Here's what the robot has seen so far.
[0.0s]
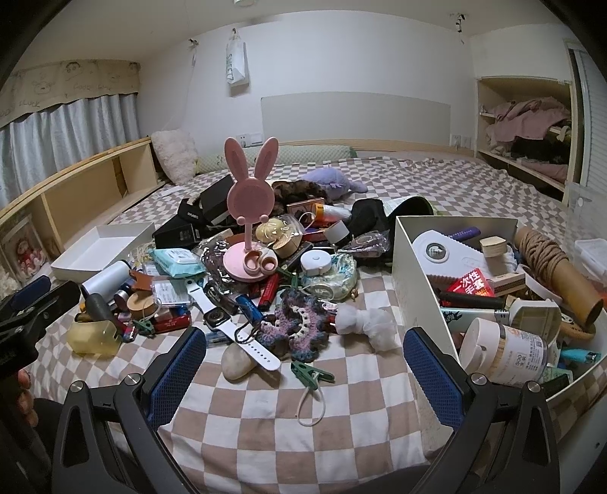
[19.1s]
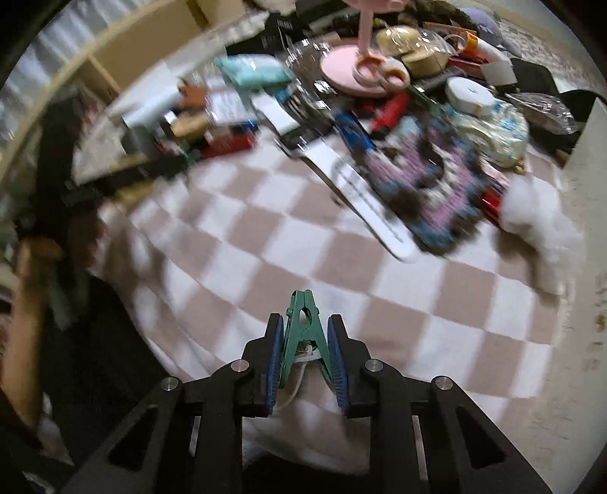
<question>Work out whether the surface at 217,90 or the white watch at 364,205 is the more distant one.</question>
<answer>surface at 217,90</answer>
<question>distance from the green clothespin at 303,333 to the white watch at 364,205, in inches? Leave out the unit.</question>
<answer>3.8</answer>
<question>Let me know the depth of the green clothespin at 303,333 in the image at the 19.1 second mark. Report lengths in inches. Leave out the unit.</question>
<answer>4.4</answer>
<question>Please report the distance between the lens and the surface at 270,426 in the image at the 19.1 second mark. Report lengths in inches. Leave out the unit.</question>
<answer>4.8</answer>
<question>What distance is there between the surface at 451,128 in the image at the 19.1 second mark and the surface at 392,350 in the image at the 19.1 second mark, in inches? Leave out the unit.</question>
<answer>6.5</answer>
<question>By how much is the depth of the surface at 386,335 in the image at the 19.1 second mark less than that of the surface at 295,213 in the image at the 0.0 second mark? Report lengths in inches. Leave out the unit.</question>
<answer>15.9</answer>
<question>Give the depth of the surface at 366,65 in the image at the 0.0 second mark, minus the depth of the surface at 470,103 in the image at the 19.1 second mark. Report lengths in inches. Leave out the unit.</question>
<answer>31.7</answer>
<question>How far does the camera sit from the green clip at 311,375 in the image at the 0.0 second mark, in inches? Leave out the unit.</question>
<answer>9.6</answer>
